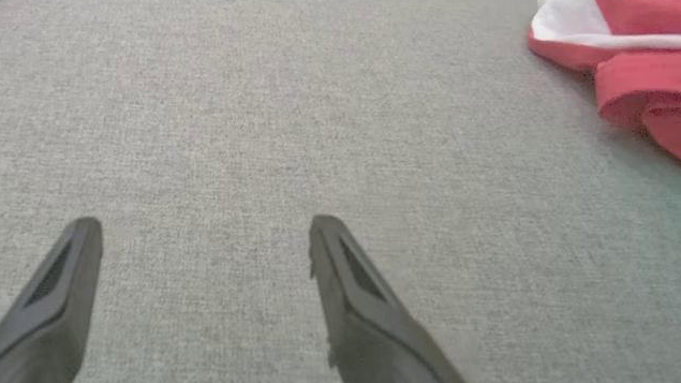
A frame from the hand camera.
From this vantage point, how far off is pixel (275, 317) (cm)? Approximately 15.7 centimetres.
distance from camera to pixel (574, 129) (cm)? I'd say 27.0 centimetres.
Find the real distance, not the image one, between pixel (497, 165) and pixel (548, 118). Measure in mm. About 55 millimetres apart.
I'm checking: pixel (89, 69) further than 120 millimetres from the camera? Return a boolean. True
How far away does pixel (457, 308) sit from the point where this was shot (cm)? 17.9 centimetres.
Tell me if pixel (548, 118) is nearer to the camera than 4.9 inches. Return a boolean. False
